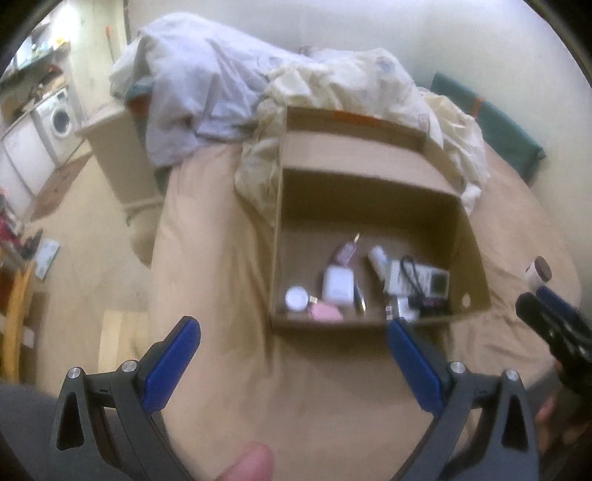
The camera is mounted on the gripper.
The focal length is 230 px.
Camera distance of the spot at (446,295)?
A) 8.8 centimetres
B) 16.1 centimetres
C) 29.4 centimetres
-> C
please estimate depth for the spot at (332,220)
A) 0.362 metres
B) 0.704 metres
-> A
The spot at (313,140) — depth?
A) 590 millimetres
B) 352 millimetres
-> B
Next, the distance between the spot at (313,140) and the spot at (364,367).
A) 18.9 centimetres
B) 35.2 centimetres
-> B
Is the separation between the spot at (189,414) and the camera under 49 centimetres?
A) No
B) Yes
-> B
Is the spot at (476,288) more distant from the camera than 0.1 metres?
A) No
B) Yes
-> B
